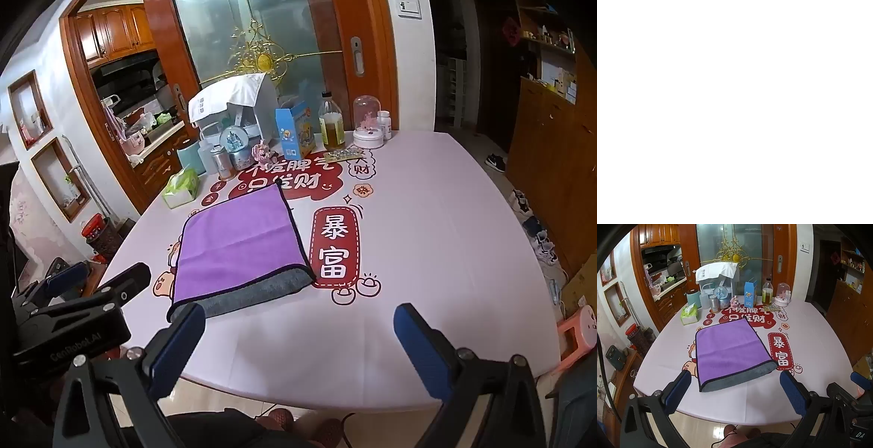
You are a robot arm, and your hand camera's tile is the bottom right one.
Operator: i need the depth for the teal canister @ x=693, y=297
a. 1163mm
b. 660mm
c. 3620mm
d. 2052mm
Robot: b
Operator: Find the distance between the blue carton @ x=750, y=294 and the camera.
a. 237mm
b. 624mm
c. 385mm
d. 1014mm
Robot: b
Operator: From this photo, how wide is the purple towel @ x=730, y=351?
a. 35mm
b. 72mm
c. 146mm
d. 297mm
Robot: d
